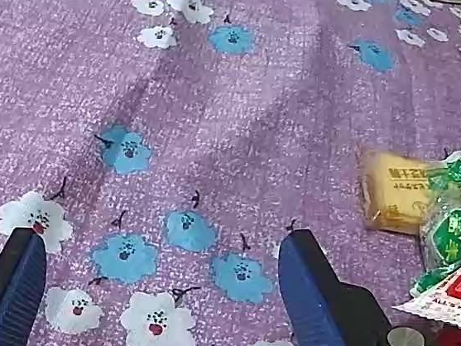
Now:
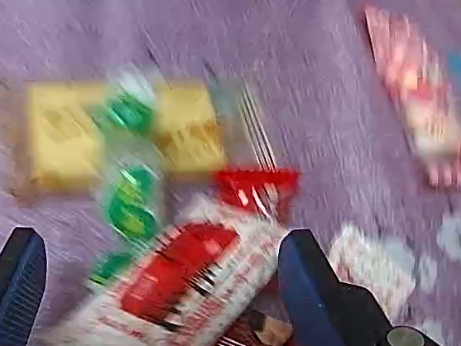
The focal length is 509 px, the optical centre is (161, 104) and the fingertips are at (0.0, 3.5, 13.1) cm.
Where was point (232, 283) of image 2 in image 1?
out of view
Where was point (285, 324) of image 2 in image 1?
out of view
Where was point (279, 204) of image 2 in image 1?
out of view
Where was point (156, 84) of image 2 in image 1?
out of view
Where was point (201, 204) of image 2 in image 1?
out of view
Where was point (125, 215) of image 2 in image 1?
[448, 242]
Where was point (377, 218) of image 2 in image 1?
out of view
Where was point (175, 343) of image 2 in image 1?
out of view
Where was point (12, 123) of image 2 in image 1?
[361, 174]
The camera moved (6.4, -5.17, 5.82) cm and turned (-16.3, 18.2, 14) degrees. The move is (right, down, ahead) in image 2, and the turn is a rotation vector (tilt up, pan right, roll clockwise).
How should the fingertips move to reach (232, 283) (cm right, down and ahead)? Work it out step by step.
Match in image 1: out of view, so can't triangulate
Depth by eye ≈ 12.7 cm
Right of the camera ≈ 1.9 cm
Down from the camera ≈ 4.7 cm
From the fingertips = (right, down, depth) - fingertips = (1.9, 4.7, 12.7) - (0.0, 3.5, 13.1) = (1.9, 1.2, -0.4) cm
Between the fingers? maybe
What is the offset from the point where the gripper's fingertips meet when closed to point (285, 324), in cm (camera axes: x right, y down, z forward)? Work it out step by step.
Match in image 1: out of view, so can't triangulate
Depth by eye ≈ 12.8 cm
Right of the camera ≈ 3.4 cm
Down from the camera ≈ 6.1 cm
From the fingertips = (right, down, depth) - fingertips = (3.4, 6.1, 12.8) - (0.0, 3.5, 13.1) = (3.4, 2.6, -0.3) cm
Between the fingers? no
